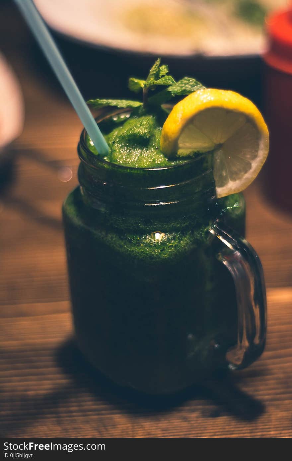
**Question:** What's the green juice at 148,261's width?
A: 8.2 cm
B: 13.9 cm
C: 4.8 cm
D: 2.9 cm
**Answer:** A

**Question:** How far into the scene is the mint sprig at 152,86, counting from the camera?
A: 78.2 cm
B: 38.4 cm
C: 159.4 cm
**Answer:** B

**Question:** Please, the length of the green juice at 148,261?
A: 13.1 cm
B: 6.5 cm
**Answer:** A

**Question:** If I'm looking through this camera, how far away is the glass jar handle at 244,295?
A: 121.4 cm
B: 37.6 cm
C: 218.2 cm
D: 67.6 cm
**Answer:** B

